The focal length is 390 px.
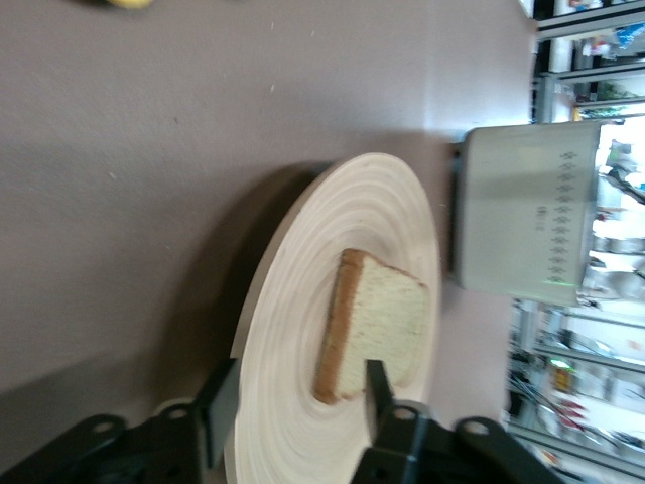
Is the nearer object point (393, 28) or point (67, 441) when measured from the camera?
point (67, 441)

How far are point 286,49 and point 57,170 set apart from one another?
0.527 feet

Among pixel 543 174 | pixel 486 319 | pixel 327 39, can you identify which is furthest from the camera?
pixel 486 319

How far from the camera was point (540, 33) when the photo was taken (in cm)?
98.6

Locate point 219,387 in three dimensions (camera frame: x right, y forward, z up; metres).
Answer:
(-0.036, 0.133, -0.048)

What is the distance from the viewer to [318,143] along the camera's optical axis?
11.44 inches

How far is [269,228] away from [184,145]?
0.077 m

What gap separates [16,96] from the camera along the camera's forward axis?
0.455 ft

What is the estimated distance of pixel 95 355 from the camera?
0.557ft

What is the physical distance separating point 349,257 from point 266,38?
6.11 inches

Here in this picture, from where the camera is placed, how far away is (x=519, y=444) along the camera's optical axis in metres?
0.099

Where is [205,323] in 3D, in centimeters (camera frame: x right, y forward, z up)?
(-6.7, 21.7, -4.3)

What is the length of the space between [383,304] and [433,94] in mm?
287

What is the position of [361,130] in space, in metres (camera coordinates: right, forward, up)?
(0.031, 0.339, 0.101)

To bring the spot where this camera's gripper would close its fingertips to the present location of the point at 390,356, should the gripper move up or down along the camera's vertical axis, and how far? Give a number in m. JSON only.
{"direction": "down", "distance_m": 0.036}

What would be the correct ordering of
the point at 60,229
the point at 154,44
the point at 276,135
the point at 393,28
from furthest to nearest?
the point at 393,28 → the point at 276,135 → the point at 154,44 → the point at 60,229

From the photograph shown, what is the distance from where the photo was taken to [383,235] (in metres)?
0.341

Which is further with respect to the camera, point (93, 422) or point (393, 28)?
point (393, 28)

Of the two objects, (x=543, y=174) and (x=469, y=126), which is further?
(x=469, y=126)

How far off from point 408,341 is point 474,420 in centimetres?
27.7

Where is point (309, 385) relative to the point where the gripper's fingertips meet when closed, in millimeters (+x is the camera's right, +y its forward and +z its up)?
(-1, 116, -38)

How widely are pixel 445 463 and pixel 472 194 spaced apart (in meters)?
0.490

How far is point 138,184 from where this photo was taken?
0.179m

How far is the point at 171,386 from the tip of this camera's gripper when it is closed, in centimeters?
8.1

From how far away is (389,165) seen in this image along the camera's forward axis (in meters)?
0.302

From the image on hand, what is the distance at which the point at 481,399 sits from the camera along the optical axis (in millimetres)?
898

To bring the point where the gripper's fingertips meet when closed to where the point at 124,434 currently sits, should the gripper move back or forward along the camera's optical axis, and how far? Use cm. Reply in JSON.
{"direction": "back", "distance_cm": 5.7}
